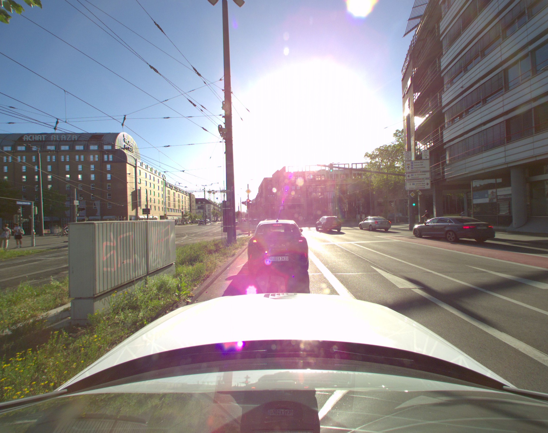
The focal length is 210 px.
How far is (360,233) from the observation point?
57.1ft

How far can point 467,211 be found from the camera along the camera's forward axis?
27.4m

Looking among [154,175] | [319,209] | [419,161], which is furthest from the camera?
[154,175]

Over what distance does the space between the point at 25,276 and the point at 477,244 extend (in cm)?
1829

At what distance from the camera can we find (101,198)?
59.2 m

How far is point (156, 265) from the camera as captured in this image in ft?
14.5

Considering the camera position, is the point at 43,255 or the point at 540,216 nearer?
the point at 43,255

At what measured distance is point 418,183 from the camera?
20.0 meters

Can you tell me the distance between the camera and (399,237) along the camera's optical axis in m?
14.2

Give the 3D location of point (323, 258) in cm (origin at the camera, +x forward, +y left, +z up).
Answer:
(739, -165, -155)

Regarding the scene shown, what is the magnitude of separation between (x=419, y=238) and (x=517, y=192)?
268 inches

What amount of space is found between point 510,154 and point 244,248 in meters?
17.4

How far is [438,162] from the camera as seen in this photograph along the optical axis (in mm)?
22431

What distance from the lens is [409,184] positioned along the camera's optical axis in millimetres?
20206

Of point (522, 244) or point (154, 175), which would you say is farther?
point (154, 175)

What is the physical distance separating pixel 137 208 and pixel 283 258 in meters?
75.2

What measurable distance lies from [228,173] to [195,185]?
1334 cm

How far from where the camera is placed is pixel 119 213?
5950 centimetres

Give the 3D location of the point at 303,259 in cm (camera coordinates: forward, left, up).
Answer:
(536, -67, -113)

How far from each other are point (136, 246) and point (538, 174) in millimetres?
20919

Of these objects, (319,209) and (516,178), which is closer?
(516,178)

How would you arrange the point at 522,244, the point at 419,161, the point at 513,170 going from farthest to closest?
1. the point at 419,161
2. the point at 513,170
3. the point at 522,244

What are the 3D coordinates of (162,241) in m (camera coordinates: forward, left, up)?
(4.70, 2.65, -0.60)
